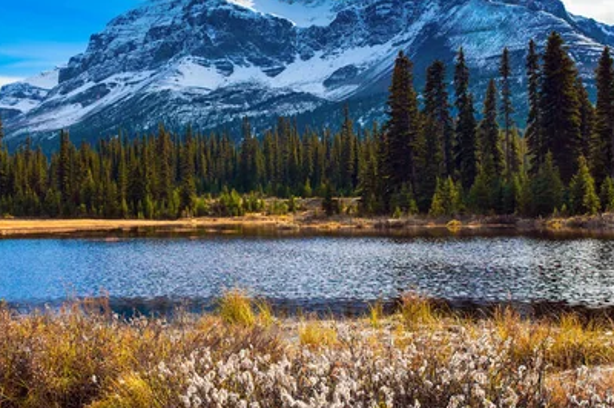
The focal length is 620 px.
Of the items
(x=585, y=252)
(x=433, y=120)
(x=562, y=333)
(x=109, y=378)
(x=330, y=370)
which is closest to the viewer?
(x=330, y=370)

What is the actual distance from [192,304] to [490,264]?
16.3m

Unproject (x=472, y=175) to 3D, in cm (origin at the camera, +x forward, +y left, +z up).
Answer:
(7049, -1868, 325)

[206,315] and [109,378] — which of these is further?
[206,315]

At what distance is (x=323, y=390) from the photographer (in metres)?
4.97

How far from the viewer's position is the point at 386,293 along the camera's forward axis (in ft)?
78.2

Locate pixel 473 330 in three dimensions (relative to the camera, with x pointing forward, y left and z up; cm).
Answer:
(1066, -282, -214)

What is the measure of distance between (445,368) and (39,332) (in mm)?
6596

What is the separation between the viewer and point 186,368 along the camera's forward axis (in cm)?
601

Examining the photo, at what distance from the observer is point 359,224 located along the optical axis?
66.3 meters

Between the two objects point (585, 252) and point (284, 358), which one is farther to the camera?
point (585, 252)

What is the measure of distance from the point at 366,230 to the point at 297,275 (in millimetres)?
32028

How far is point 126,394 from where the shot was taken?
7.07m

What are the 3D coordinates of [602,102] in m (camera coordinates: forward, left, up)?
(63.54, -30.07, 10.43)

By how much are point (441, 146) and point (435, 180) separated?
5463mm

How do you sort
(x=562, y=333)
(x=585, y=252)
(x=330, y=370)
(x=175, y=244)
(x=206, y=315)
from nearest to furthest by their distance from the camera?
(x=330, y=370) → (x=562, y=333) → (x=206, y=315) → (x=585, y=252) → (x=175, y=244)

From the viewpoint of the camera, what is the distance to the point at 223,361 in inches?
265

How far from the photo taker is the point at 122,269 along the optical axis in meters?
34.3

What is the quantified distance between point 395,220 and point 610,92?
25122mm

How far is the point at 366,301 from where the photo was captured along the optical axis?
22247 mm

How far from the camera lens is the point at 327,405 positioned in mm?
4786

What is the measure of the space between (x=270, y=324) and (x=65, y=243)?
48188 millimetres

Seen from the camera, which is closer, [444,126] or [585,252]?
[585,252]
